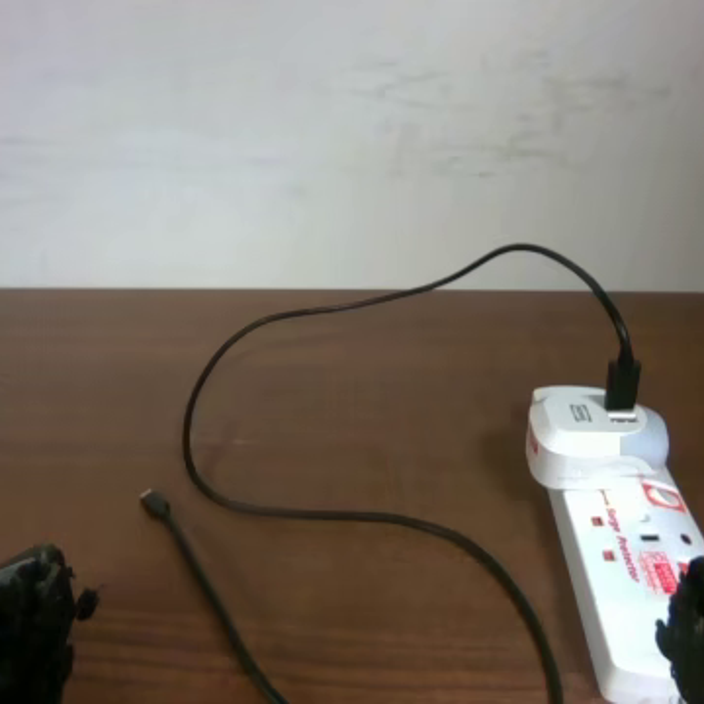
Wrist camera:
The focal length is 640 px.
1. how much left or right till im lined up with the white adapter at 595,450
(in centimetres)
Right by 11 cm
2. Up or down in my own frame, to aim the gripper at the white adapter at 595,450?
Down
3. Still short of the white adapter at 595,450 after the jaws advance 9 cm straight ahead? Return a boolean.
True
